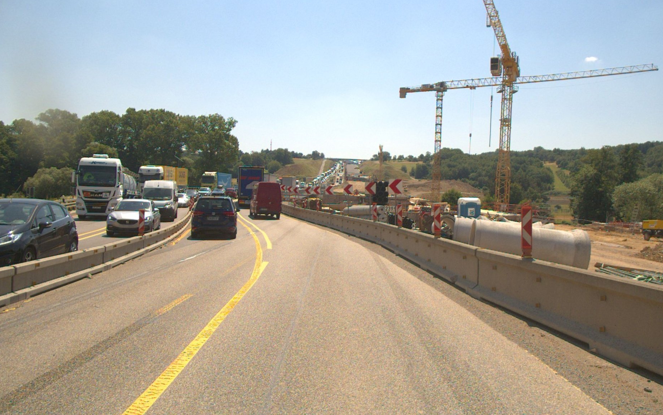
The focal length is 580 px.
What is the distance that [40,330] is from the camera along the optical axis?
688cm

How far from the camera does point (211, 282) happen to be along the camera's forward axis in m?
11.2

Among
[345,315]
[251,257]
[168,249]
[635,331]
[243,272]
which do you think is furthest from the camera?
[168,249]

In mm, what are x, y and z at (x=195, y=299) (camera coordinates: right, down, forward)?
(-2141, 1382, 9150)

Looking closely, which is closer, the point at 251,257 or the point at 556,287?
the point at 556,287

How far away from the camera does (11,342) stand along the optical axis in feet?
20.6

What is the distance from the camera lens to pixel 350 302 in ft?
29.9

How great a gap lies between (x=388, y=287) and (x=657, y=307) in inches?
232

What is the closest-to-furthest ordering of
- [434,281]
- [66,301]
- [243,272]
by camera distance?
[66,301]
[434,281]
[243,272]

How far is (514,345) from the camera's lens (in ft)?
21.4

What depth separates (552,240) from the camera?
15.8 metres

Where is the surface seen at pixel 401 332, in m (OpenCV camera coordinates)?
(0.85, 1.45, 7.08)

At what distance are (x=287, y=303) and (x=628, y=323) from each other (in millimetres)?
4839

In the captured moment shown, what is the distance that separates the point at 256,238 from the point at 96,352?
18.2m

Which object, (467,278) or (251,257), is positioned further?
(251,257)

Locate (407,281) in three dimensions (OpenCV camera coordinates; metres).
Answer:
(1.55, 1.43, 11.80)

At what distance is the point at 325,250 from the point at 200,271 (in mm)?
6269

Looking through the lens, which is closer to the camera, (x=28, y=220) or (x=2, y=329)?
(x=2, y=329)

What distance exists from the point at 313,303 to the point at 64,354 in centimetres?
398

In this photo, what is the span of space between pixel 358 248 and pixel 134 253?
25.1ft

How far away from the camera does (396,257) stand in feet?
55.2

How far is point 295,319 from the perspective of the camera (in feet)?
25.6

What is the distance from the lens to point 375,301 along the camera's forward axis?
9.12 meters
